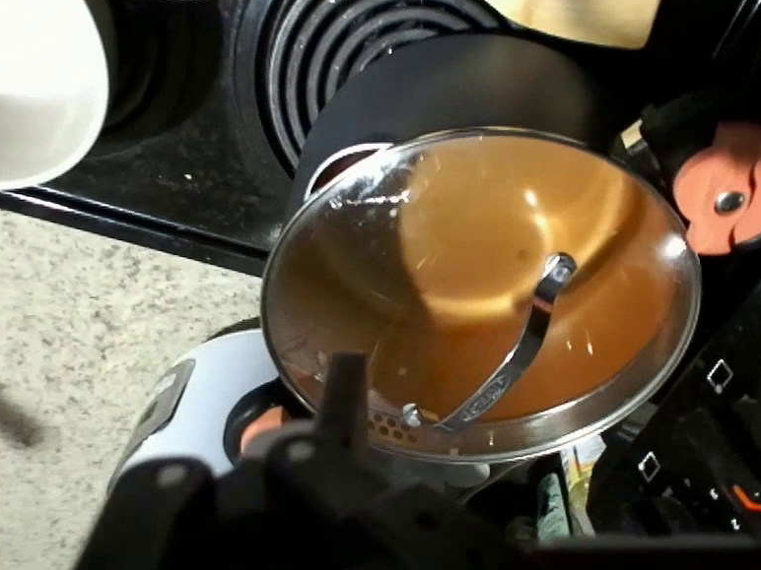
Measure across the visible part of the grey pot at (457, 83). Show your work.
True span ≈ 15.5 cm
Edges: (306, 140), (585, 73)
Apparent span = √((585 - 306)² + (140 - 73)²) = 287 px
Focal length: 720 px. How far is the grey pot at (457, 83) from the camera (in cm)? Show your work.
Distance = focal length · true span / apparent span = 720 · 15.5 / 287 = 38.9 cm
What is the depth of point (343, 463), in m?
0.112
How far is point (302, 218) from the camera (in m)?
0.320
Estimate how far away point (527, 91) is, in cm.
35.5
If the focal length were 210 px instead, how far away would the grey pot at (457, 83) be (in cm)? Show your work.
Distance = focal length · true span / apparent span = 210 · 15.5 / 287 = 11.3 cm
